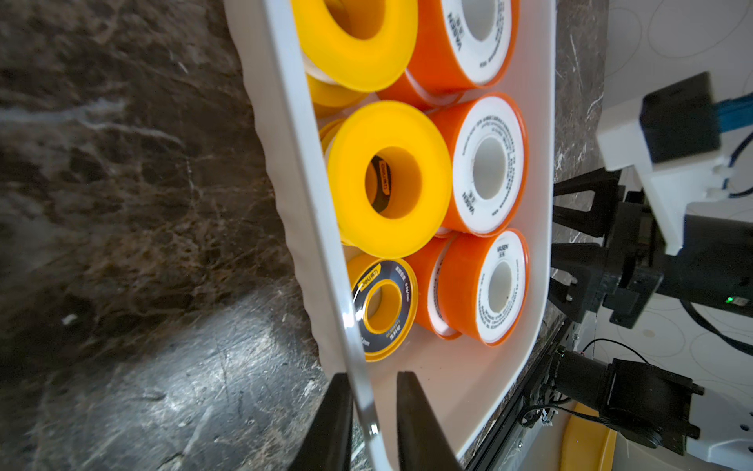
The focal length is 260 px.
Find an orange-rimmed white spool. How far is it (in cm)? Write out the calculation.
Pixel: (482, 126)
Edge pixels: (475, 100), (489, 236)
Apparent size = sqrt((489 - 475)**2 + (236 - 100)**2) = 137 px
Physical size ~ 7.0 cm
Depth = focal length * physical size / apparent size = 260 * 7.0 / 137 = 13.3 cm
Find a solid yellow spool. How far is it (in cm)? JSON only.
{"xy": [388, 130], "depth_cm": 10.3}
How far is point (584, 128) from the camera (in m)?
0.413
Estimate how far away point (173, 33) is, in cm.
9.5
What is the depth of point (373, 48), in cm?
9.5
